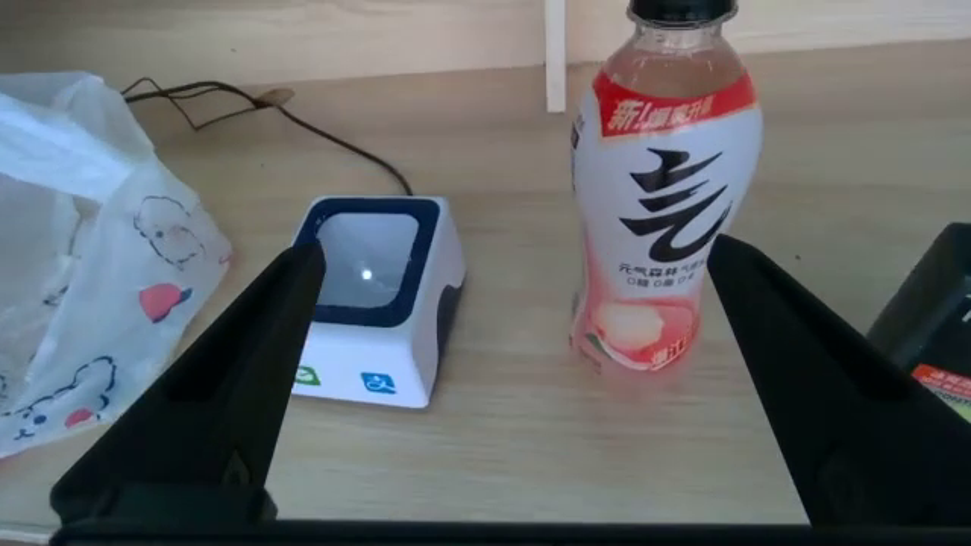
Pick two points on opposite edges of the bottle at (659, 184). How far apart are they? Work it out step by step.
Actual size ≈ 5.8 cm
Endpoints: (573, 184), (746, 185)
Apparent size = √((746 - 573)² + (185 - 184)²) = 173 px
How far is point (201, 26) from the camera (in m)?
0.583
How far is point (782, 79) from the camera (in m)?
0.496
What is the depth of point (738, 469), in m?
0.249
